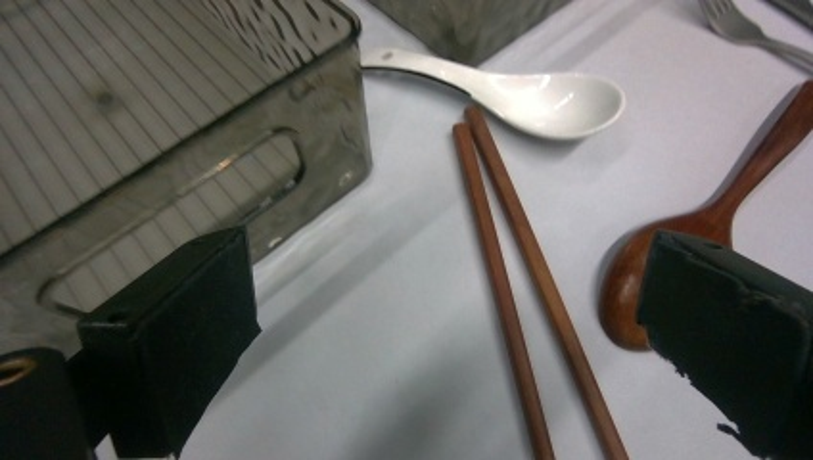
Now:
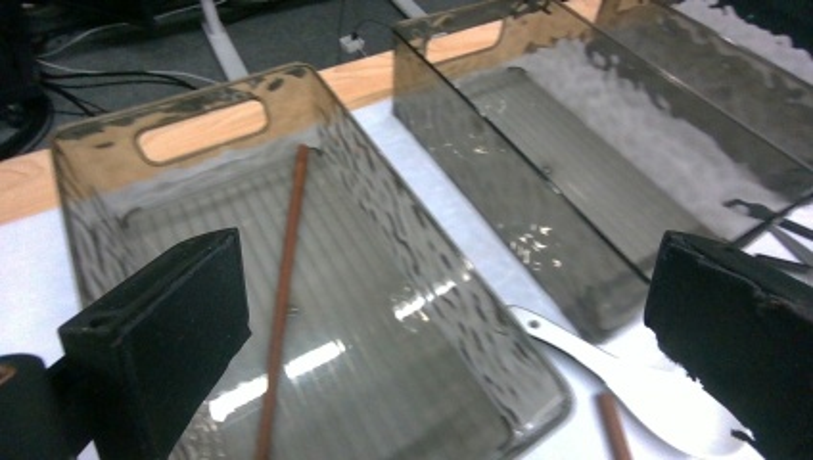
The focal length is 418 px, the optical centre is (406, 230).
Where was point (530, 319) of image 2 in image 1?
[385, 52]
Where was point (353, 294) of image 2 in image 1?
[181, 72]
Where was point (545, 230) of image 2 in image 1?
out of view
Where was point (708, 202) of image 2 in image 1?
out of view
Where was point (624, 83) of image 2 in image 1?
out of view
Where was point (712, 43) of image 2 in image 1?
out of view
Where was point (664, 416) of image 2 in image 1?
[538, 116]
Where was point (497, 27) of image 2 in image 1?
out of view
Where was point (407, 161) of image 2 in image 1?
out of view
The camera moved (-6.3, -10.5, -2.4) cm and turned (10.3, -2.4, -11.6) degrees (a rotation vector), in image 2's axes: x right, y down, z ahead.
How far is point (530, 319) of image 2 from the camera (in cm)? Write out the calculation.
Same point in image 1: (385, 52)
Lens distortion: small
Without the rotation = (385, 52) rotated by (-10.3, 2.4, 11.6) degrees = (430, 136)
Parallax in y = 136 - 319 = -183 px
Pixels from centre = 136 - 230 = -94 px
Depth = (focal length * move down - pixels from centre * move ahead) / parallax = (418 * (-10.5) - (-94) * (-2.4)) / (-183) = (-4389 - 225.6) / (-183) = -4614.6 / (-183) = 25.2 cm
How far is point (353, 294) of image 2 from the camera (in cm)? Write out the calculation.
Same point in image 1: (181, 72)
Lens distortion: small
Without the rotation = (181, 72) rotated by (-10.3, 2.4, 11.6) degrees = (241, 119)
Parallax in y = 119 - 294 = -175 px
Pixels from centre = 119 - 230 = -111 px
Depth = (focal length * move down - pixels from centre * move ahead) / parallax = (418 * (-10.5) - (-111) * (-2.4)) / (-175) = (-4389 - 266.4) / (-175) = -4655.4 / (-175) = 26.6 cm
